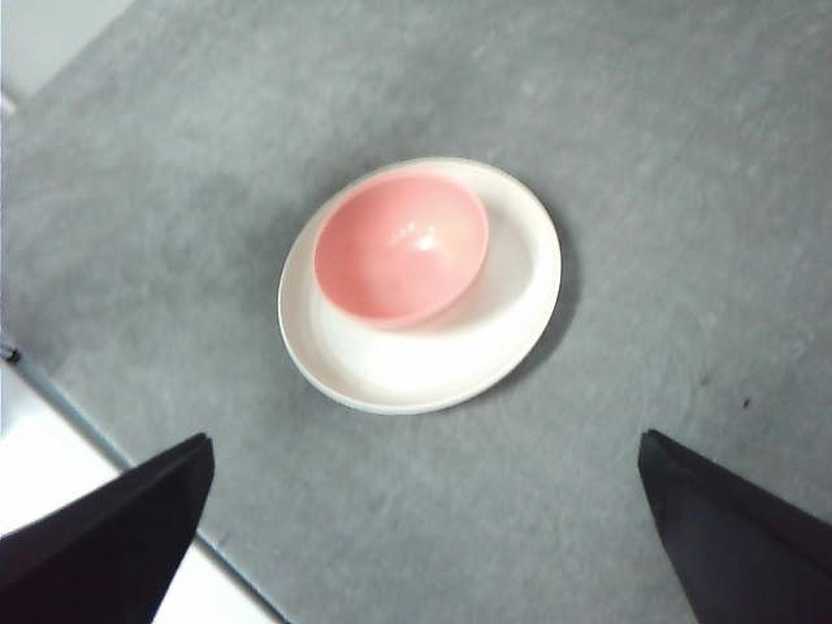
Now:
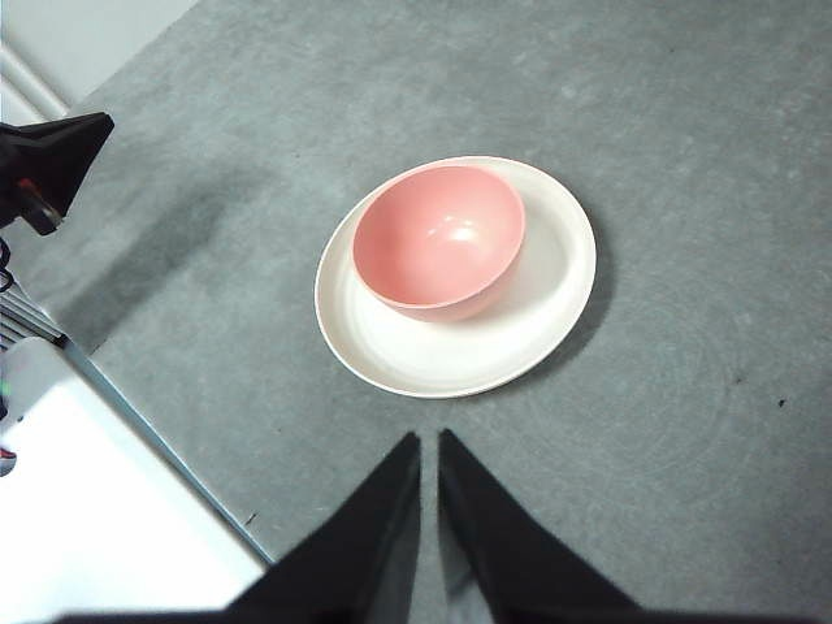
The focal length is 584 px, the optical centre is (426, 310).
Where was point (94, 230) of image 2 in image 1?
[44, 243]
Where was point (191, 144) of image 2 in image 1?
[142, 149]
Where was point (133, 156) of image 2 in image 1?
[81, 162]
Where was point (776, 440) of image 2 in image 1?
[741, 440]
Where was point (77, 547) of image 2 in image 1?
hidden
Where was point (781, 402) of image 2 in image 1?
[747, 402]
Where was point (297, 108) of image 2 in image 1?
[251, 108]
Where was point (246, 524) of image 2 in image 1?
[219, 544]
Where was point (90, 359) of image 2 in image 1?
[50, 379]
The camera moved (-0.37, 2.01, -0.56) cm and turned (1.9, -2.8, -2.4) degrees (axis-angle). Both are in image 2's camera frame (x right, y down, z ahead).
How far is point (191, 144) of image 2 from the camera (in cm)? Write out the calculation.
Match in image 1: (142, 149)
Lens distortion: small
Without the rotation = (142, 149) rotated by (-1.9, 2.8, 2.4) degrees = (185, 162)
Shift in y = 162 - 144 = 18 px
Pixels from centre = 162 - 310 = -148 px
Depth = (focal length × move down - pixels from centre × move ahead) / shift = (584 × 2.01 - (-148) × (-0.56)) / 18 = (1173.84 - 82.88) / 18 = 1090.96 / 18 = 60.6 cm
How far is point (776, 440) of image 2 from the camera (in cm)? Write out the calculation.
Match in image 1: (741, 440)
Lens distortion: small
Without the rotation = (741, 440) rotated by (-1.9, 2.8, 2.4) degrees = (775, 479)
Shift in y = 479 - 440 = 39 px
Pixels from centre = 479 - 310 = 169 px
Depth = (focal length × move down - pixels from centre × move ahead) / shift = (584 × 2.01 - 169 × (-0.56)) / 39 = (1173.84 - (-94.64)) / 39 = 1268.48 / 39 = 32.5 cm
